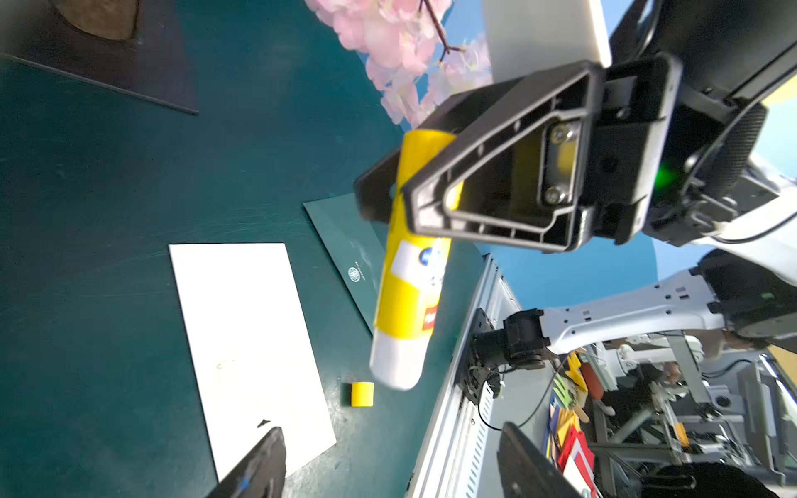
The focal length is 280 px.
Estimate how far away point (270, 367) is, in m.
0.274
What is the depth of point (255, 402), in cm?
25.5
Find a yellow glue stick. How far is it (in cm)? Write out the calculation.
Pixel: (416, 258)
Edge pixels: (386, 255), (445, 264)
Apparent size = sqrt((445 - 386)**2 + (264 - 255)**2) = 60 px
Actual size ~ 2.5 cm
Distance from the camera = focal length * actual size / apparent size = 280 * 2.5 / 60 = 11.7 cm
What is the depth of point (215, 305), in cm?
25.7
